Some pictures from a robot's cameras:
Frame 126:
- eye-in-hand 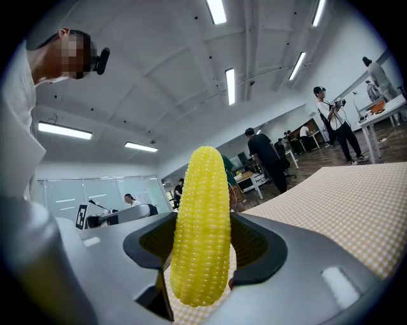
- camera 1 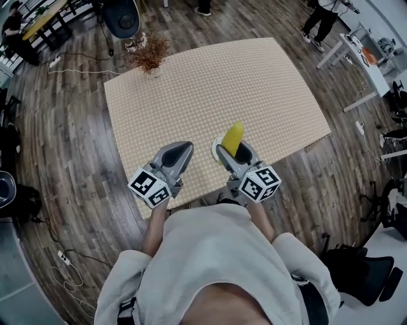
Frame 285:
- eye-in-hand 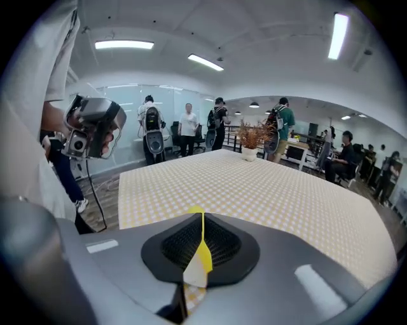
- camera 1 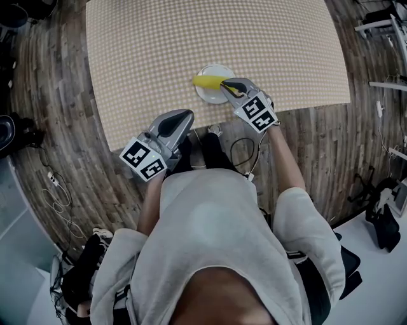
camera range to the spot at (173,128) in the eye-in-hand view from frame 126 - 3.91 m.
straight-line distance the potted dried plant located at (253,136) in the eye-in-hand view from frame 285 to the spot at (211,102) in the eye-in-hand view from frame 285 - 4.33 m.
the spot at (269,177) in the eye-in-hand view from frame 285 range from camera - 0.40 m.
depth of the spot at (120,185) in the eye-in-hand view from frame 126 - 2.58 m.
